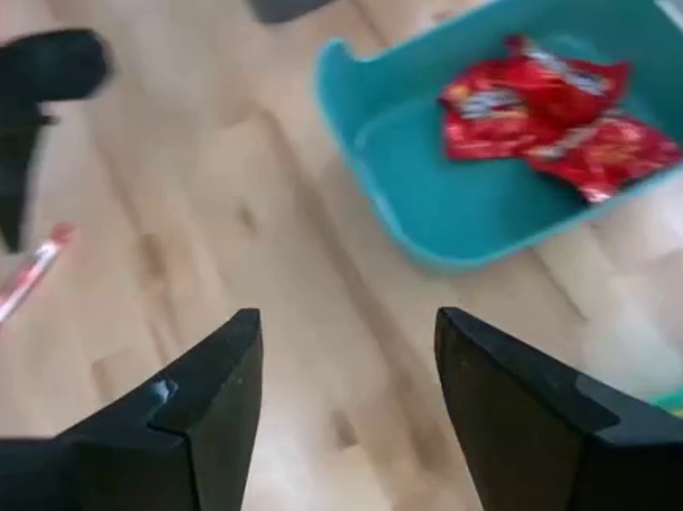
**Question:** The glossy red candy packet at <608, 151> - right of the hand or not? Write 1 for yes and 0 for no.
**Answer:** 1

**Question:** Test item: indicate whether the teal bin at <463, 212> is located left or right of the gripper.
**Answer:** right

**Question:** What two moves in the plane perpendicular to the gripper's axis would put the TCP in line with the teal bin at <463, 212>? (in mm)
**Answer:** right: 80; down: 32

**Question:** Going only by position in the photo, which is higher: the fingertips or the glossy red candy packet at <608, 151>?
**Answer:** the glossy red candy packet at <608, 151>

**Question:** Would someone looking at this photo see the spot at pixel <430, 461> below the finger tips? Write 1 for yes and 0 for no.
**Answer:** 1

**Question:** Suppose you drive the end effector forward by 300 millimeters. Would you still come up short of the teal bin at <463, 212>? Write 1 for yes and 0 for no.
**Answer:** 0

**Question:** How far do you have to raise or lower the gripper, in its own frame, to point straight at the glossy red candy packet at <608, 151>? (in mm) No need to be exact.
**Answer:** up: 9

